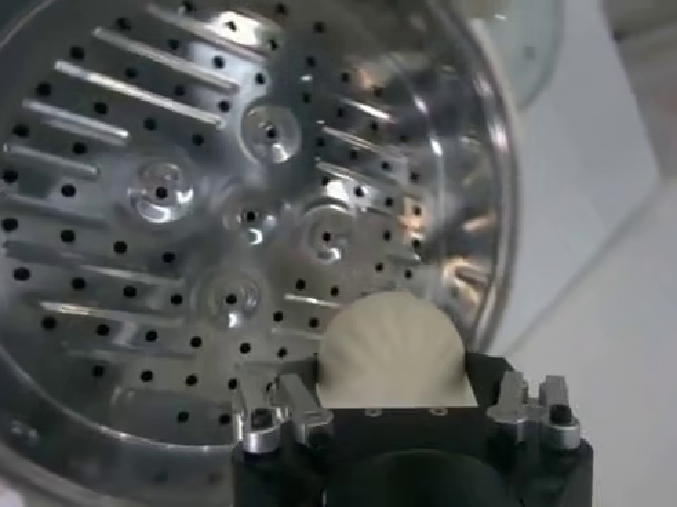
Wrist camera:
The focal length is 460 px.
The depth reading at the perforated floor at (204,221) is 0.27 m.
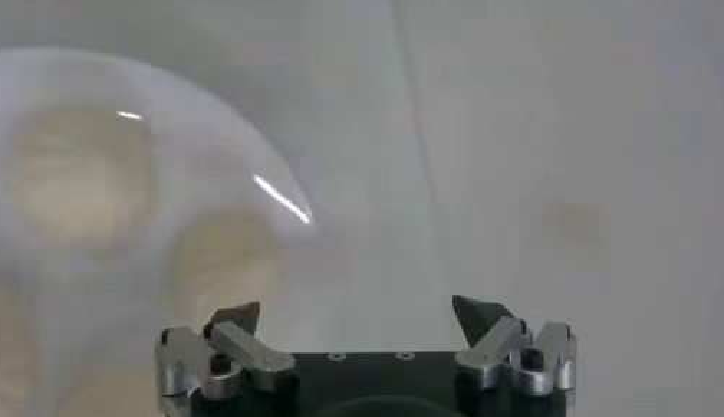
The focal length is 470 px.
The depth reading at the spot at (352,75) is 0.48 m.
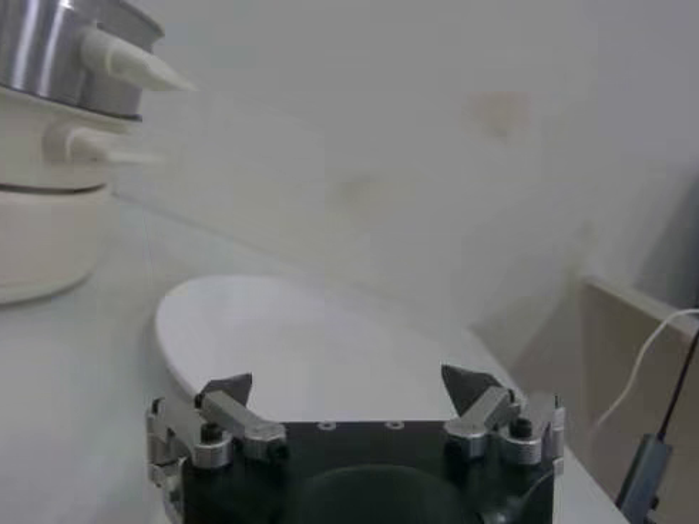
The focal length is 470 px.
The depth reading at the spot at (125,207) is 0.66 m.
